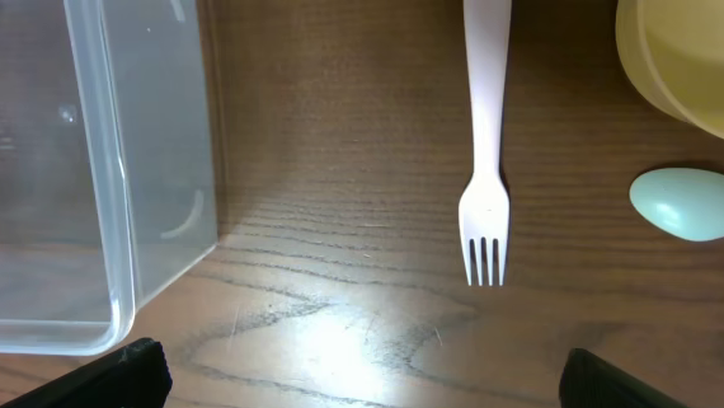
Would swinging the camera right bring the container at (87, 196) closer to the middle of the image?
No.
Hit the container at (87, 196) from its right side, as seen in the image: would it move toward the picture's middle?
No.
